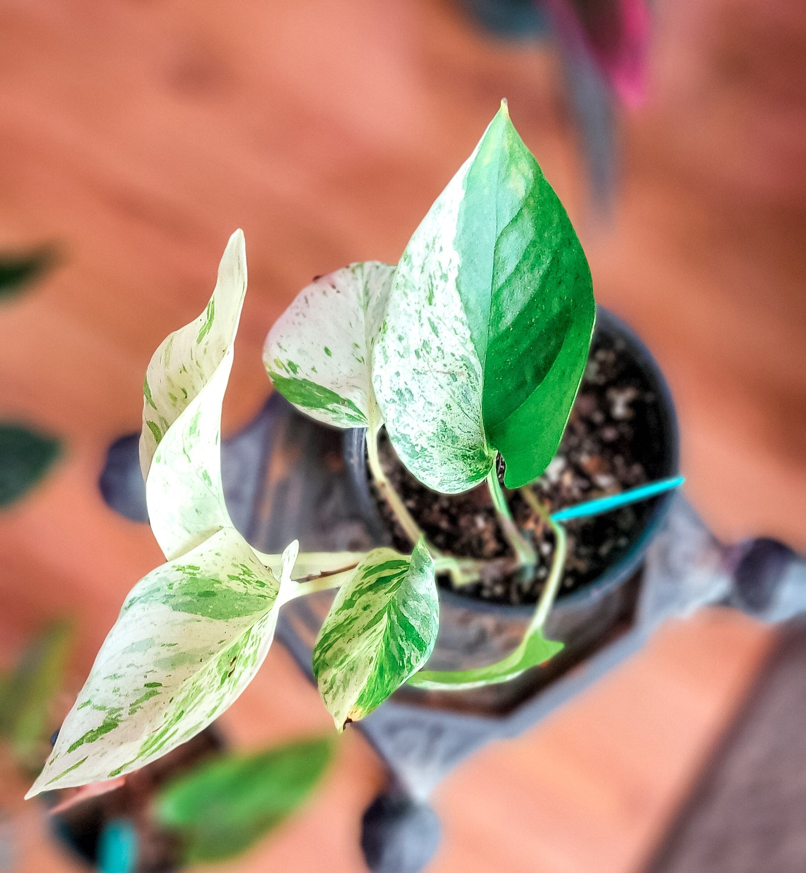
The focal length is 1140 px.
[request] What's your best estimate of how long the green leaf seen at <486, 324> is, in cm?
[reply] I make the green leaf seen at <486, 324> about 10.0 centimetres.
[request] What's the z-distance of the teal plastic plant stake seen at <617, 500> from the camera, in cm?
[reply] 37.7 centimetres.
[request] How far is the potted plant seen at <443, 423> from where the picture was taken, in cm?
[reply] Around 31.0 centimetres.
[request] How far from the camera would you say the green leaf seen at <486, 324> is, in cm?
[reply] The camera is 29.9 centimetres from the green leaf seen at <486, 324>.
